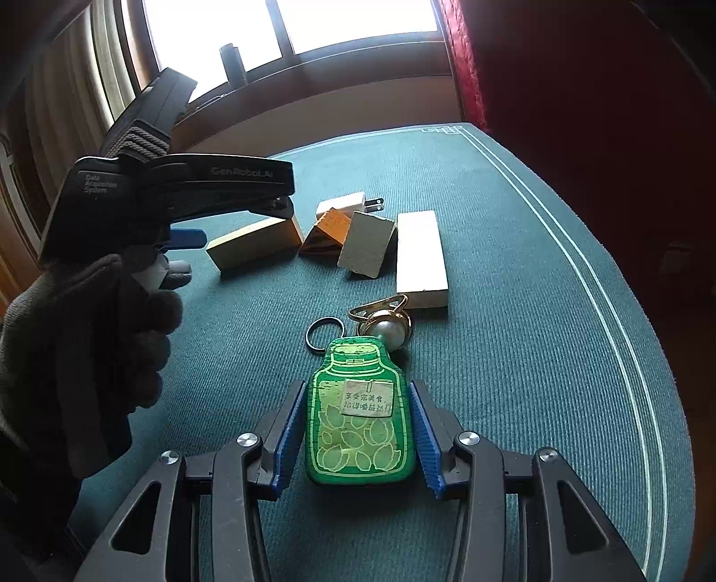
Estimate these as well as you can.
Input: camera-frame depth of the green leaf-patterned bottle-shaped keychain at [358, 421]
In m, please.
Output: 0.100 meters
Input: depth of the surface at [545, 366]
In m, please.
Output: 0.117 meters
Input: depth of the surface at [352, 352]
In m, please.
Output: 0.118 meters
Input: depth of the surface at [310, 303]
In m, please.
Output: 0.185 meters
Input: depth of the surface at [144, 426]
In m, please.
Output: 0.143 meters
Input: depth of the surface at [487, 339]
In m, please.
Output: 0.137 meters
